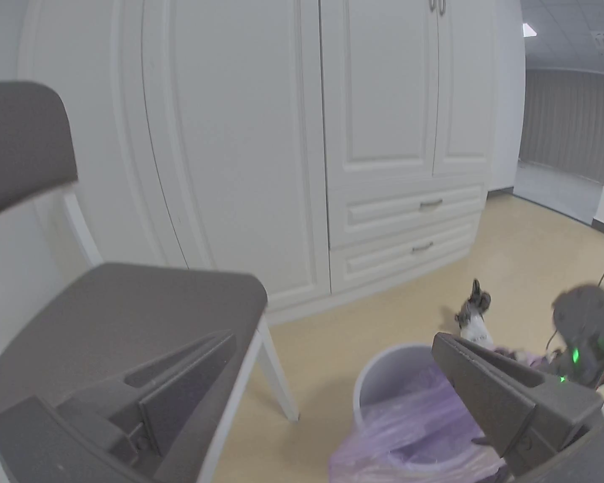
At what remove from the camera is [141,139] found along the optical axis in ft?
1.29

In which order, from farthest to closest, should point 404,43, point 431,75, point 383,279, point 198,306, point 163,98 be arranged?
point 383,279, point 431,75, point 404,43, point 163,98, point 198,306

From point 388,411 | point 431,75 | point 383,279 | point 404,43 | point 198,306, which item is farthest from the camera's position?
point 383,279

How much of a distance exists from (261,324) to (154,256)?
1.321 feet

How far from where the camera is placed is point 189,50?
33.5 centimetres

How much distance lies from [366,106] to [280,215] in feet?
1.20

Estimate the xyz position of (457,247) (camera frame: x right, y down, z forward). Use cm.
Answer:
(72.3, 3.5, 86.7)

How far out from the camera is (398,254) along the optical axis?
0.76 m

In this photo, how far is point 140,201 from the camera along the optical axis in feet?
1.48

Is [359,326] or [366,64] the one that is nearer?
[366,64]

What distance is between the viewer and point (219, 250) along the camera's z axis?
563mm

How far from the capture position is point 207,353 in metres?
0.08

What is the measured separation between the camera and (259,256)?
604mm

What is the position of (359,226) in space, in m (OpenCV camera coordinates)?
(0.175, -0.044, 0.648)

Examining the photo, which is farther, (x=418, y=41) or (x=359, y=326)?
(x=359, y=326)

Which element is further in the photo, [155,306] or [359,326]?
[359,326]

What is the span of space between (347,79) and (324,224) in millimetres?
391

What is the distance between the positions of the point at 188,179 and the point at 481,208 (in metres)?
1.14

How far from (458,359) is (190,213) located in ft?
1.82

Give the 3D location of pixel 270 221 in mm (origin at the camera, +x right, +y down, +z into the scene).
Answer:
(-83, -52, 565)

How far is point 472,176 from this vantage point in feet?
2.29

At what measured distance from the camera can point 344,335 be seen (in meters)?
0.68

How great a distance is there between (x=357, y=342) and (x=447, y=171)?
0.67 metres
